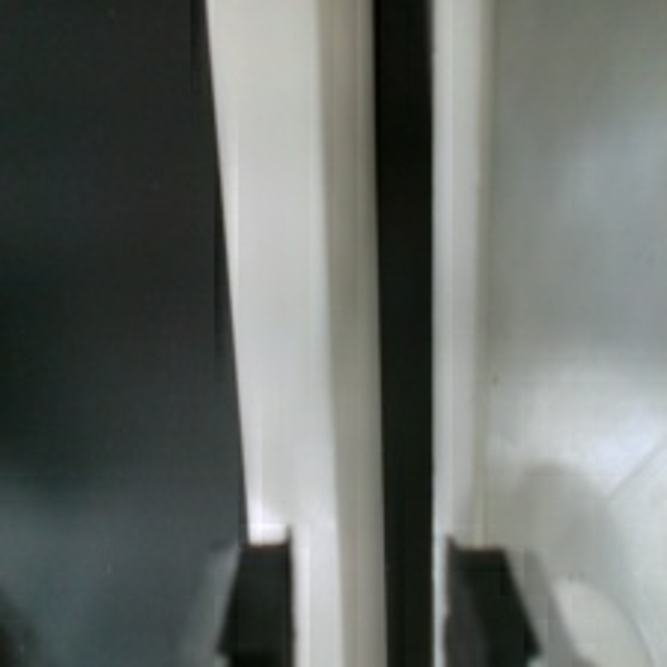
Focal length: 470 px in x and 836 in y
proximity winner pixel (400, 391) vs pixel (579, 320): Pixel (579, 320).
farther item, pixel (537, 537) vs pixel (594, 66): Pixel (537, 537).
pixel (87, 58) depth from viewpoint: 5.1 inches.
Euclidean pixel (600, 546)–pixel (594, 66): 2.3 inches.
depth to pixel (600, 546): 4.1 inches.
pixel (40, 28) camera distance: 5.2 inches.
